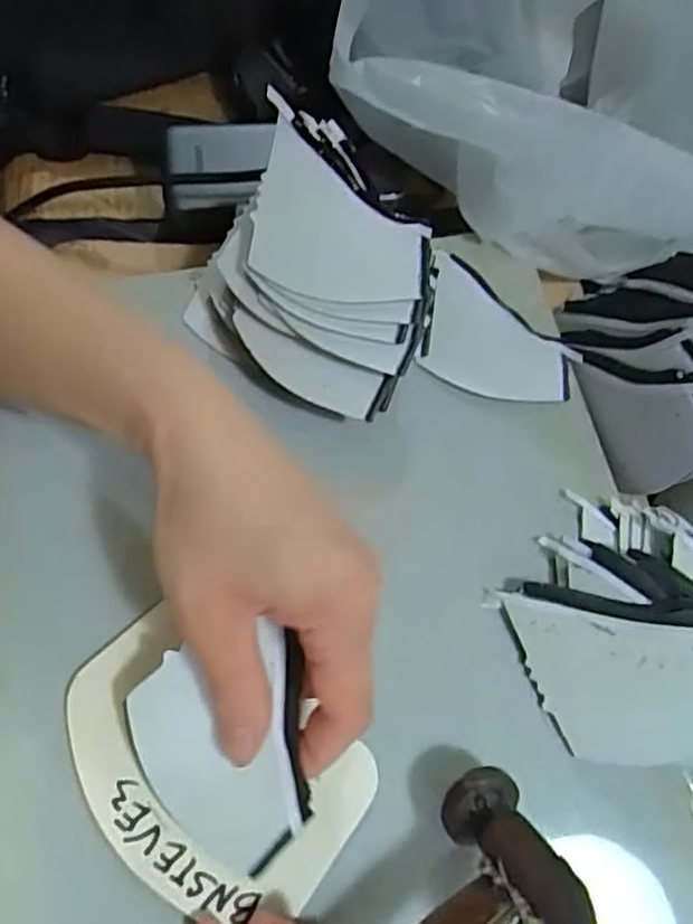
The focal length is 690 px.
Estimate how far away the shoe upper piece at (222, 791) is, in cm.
24.5
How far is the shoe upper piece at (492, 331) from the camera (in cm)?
34.6
